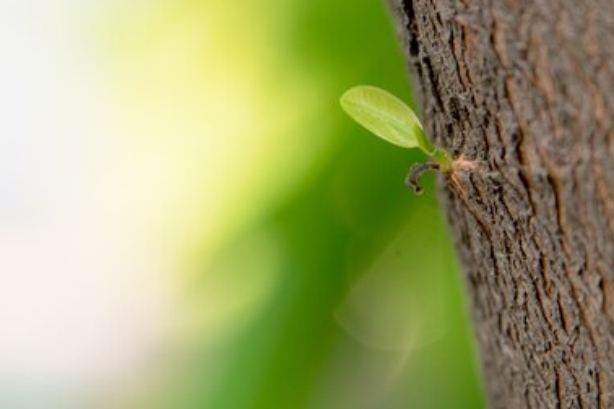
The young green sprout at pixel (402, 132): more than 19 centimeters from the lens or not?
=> yes
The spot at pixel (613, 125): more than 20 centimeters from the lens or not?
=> yes
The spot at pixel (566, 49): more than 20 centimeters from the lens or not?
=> yes
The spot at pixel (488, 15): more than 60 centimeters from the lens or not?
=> no
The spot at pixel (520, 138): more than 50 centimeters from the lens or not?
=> no
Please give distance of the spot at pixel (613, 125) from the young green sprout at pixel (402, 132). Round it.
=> It comes to 5 centimeters.
